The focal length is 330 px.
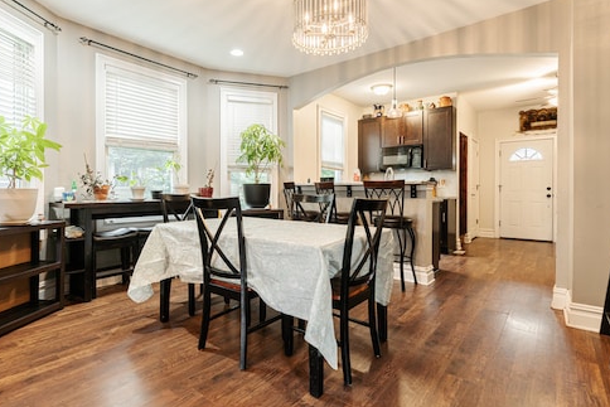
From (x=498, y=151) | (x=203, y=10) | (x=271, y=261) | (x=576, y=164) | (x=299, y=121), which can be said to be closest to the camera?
(x=271, y=261)

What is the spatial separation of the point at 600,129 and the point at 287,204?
3045 millimetres

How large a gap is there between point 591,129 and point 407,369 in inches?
85.7

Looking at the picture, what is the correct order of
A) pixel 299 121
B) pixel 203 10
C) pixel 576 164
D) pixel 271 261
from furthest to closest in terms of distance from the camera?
pixel 299 121
pixel 203 10
pixel 576 164
pixel 271 261

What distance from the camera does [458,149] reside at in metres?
5.87

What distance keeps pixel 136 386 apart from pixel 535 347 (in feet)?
7.87

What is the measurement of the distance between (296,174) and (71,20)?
10.6 feet

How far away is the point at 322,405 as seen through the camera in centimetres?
158

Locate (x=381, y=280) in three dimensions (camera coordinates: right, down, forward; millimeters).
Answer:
(471, 482, 2134)

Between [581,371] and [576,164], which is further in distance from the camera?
[576,164]

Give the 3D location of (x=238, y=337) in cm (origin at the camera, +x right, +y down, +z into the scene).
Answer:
(-46, 91, 226)

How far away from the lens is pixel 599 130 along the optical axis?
8.19ft

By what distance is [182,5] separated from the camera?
296 cm

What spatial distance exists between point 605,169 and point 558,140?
56cm

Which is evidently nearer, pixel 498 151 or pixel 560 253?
pixel 560 253

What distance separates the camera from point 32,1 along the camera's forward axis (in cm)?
273

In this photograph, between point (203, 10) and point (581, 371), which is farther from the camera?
point (203, 10)

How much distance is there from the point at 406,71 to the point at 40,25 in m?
4.35

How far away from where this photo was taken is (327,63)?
14.6 ft

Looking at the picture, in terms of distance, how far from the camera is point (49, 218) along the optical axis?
9.73 ft

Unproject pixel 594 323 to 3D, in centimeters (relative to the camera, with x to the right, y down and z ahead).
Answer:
(206, 85, 254)

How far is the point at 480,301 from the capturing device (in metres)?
3.11

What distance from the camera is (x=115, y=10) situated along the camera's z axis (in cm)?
297
